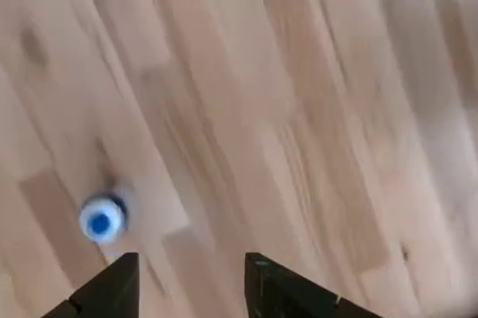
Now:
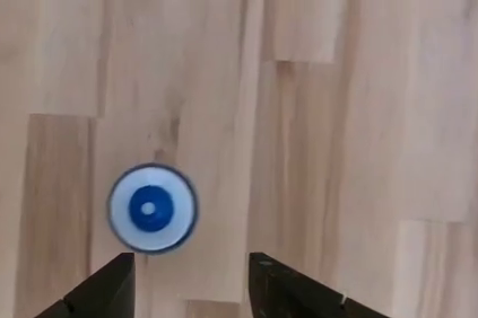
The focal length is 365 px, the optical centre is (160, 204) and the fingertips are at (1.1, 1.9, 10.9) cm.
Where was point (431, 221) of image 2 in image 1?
[278, 126]
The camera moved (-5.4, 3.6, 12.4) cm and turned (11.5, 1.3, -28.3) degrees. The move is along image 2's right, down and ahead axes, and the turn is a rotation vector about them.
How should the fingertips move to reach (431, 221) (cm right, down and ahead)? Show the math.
Match in image 1: (278, 126)
Lens distortion: small
With the camera's turn undone = (278, 126) rotated by (-11.5, -1.3, 28.3) degrees = (273, 260)
Shift in x = 273 − 431 = -158 px
Pixels from centre = 273 − 160 = 113 px
Depth = (focal length × move right − pixels from centre × move ahead) ÷ shift = (365 × (-5.4) − 113 × 12.4) ÷ (-158) = (-1971 − 1401.2) ÷ (-158) = -3372.2 ÷ (-158) = 21.3 cm
Right of the camera ≈ 16.0 cm
Down from the camera ≈ 1.0 cm
From the fingertips = (right, down, depth) − fingertips = (16.0, 1.0, 21.3) − (1.1, 1.9, 10.9) = (14.9, -0.9, 10.4) cm
Between the fingers? no
